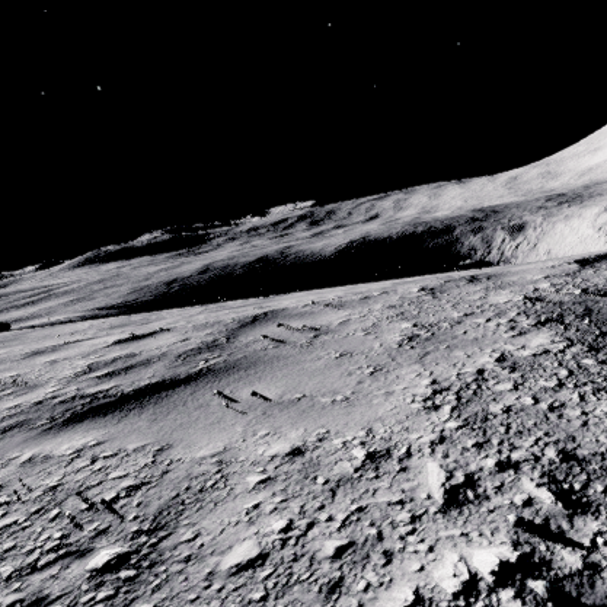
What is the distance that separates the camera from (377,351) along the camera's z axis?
99.7 inches

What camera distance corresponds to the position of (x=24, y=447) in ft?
6.43

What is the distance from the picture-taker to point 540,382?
5.89 feet

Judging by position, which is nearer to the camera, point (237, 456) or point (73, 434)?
point (237, 456)

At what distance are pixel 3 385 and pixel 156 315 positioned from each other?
4.39 m

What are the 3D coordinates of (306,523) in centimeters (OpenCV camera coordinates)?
(0, 55, 116)

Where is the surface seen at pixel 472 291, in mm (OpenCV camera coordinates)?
(1288, -82, 3710)

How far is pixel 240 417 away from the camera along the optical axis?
192 cm

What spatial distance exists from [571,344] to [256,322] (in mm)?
2427

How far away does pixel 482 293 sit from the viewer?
359cm

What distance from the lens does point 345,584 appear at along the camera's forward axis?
3.11 feet

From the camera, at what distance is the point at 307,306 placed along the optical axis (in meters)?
4.35

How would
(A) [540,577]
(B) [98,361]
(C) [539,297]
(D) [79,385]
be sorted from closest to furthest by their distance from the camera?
(A) [540,577], (D) [79,385], (C) [539,297], (B) [98,361]

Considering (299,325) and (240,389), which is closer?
(240,389)

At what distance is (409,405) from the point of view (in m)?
1.77

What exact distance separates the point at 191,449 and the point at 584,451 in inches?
48.3

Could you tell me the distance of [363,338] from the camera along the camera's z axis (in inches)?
112

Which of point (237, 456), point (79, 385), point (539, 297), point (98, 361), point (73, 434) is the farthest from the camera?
point (98, 361)

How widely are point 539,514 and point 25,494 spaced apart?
1.56m

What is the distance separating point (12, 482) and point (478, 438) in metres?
1.62

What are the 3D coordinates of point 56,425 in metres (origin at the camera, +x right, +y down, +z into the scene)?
(-1.21, 0.60, 2.18)

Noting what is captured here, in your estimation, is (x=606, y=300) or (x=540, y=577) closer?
(x=540, y=577)

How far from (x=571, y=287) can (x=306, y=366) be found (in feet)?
6.56
